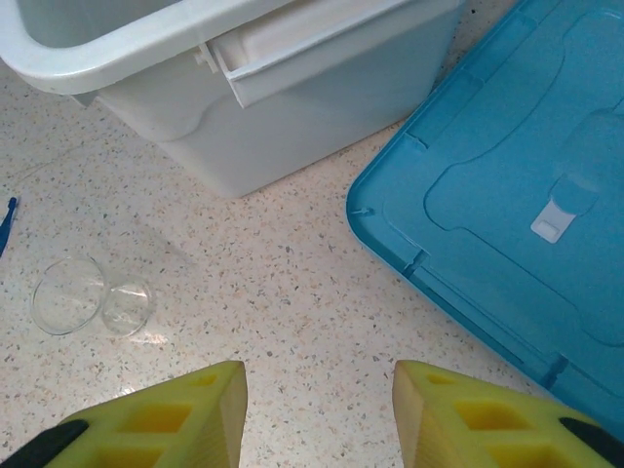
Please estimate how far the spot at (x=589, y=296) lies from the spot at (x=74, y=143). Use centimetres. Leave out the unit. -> 41.8
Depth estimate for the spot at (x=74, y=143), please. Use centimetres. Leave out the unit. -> 33.6
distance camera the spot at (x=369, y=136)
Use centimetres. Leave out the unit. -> 30.3
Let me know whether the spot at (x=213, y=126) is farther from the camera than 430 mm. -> no
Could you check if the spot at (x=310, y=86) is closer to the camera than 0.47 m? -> yes
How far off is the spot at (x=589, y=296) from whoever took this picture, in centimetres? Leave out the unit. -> 24.0
